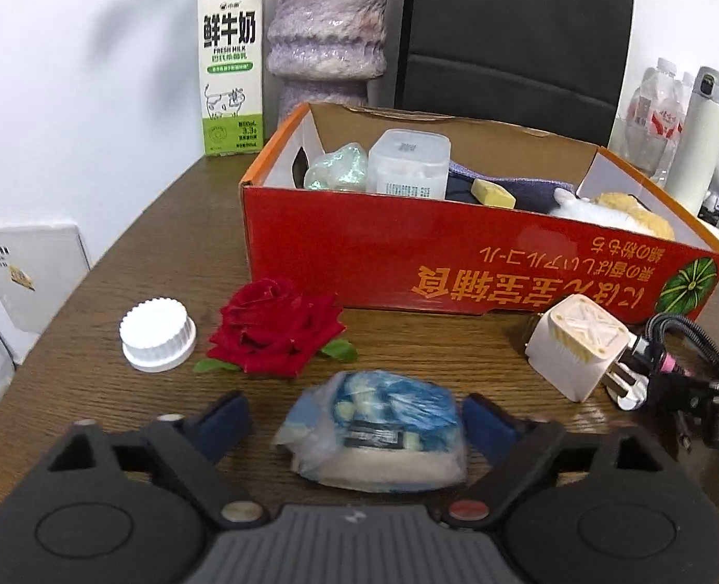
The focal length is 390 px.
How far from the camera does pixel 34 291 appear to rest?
2.311 feet

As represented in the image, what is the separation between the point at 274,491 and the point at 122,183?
62.9 centimetres

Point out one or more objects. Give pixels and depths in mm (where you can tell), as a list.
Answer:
- rose [277, 327]: 161 mm
- milk carton [230, 59]: 361 mm
- white cap [158, 334]: 171 mm
- yellow block [492, 193]: 232 mm
- vase [326, 33]: 320 mm
- clear container [409, 162]

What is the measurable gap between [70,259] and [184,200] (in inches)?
21.53

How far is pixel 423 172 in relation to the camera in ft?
0.607

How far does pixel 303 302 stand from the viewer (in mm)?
170

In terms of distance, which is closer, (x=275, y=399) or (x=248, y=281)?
(x=275, y=399)

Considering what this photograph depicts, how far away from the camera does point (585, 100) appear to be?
35.3cm

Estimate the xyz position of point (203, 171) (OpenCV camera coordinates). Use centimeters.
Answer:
(-17.1, -13.4, 38.9)

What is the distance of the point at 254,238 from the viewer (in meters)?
0.188

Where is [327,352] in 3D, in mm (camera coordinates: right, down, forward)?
(-15, 28, 179)

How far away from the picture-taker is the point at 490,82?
1.183 feet

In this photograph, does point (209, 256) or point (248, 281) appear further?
point (209, 256)

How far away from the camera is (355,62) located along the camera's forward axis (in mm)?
347

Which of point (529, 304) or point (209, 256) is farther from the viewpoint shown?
point (209, 256)

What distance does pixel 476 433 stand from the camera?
128 millimetres

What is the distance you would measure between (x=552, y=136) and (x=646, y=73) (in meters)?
0.291

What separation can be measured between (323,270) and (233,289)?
2.59 inches
